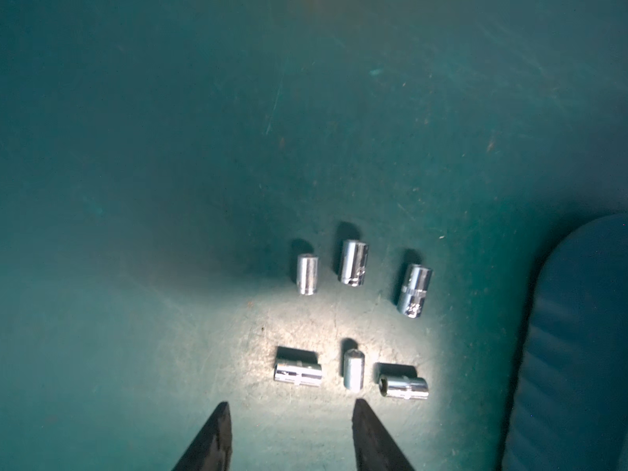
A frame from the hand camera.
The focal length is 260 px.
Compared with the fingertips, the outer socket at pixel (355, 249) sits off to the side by 3.1 cm right.
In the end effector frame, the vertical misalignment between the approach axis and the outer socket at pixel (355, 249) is 2.7 cm up.
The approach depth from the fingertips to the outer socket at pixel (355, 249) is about 5.3 cm.
